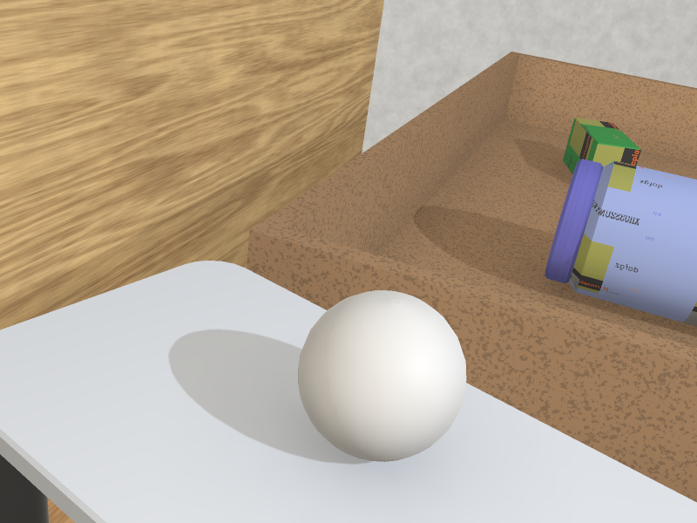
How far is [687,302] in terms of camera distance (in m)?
0.402

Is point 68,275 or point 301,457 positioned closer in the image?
point 301,457

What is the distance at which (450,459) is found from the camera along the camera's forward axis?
19.5cm

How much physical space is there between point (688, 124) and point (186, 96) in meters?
0.510

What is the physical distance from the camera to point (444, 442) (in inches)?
7.93

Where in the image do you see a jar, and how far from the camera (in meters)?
[629, 239], 0.400 meters

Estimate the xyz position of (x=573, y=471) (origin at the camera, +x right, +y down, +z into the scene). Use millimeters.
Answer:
(60, 56, 198)

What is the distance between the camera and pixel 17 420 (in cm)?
18.6

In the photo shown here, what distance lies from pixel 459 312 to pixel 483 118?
454 millimetres

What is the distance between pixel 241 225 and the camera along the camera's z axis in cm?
76.8

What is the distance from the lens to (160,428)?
191 mm

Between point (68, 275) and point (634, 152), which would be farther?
point (634, 152)

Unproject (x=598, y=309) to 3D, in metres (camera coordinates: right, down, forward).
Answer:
(0.148, 0.029, 0.437)

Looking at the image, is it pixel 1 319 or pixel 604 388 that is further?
pixel 1 319

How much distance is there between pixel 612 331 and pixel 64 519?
200 millimetres

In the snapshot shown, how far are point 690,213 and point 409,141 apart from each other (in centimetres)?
16.5

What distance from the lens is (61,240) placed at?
0.507m

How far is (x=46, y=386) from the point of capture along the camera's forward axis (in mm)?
200
